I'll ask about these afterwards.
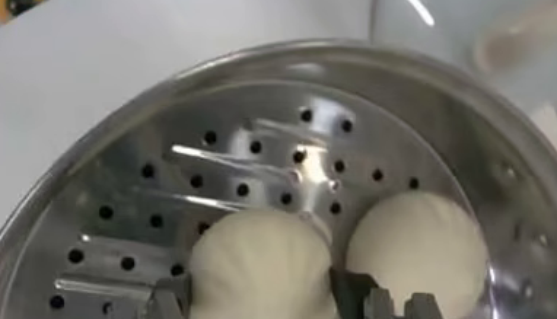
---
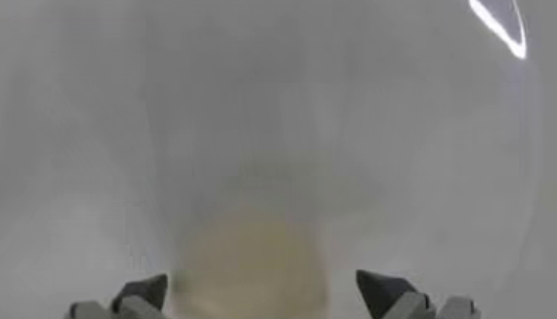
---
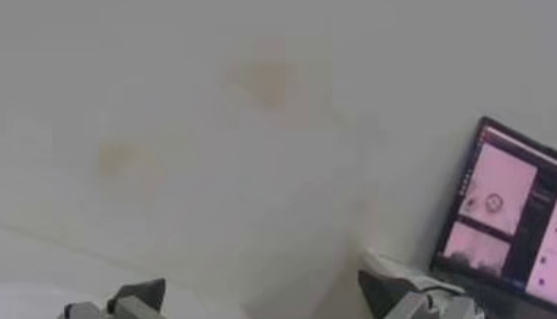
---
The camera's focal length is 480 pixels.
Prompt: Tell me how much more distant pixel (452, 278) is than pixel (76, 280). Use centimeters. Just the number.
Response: 16.8

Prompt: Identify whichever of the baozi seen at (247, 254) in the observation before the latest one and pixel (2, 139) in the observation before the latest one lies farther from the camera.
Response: baozi seen at (247, 254) in the observation before the latest one

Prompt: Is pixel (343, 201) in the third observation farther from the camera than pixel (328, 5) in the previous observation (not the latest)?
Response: yes

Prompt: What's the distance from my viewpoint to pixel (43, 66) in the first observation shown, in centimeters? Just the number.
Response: 35.2

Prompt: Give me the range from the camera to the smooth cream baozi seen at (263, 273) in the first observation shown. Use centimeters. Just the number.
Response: 22.7

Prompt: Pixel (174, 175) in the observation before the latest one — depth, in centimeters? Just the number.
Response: 22.9

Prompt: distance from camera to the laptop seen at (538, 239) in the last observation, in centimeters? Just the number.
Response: 80.1

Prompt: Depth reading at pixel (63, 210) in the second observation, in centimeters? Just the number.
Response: 21.3

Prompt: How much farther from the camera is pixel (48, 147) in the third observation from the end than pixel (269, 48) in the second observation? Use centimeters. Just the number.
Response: 11.6

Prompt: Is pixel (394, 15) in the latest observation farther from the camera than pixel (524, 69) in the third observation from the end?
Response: yes

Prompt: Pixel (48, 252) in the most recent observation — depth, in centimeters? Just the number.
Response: 60.4

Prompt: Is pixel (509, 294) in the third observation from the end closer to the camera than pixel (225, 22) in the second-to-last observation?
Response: no

